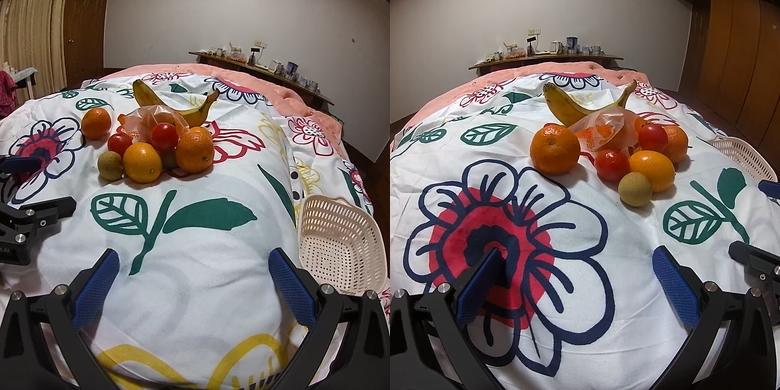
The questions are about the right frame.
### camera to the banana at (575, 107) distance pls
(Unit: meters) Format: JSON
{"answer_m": 0.205}

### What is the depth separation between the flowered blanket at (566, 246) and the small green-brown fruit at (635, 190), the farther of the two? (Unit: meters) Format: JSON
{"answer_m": 0.031}

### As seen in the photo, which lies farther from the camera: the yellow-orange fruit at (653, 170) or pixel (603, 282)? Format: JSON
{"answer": "yellow-orange fruit at (653, 170)"}

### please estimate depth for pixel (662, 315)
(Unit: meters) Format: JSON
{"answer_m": 0.077}

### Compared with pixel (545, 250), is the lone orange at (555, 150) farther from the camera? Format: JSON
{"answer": true}

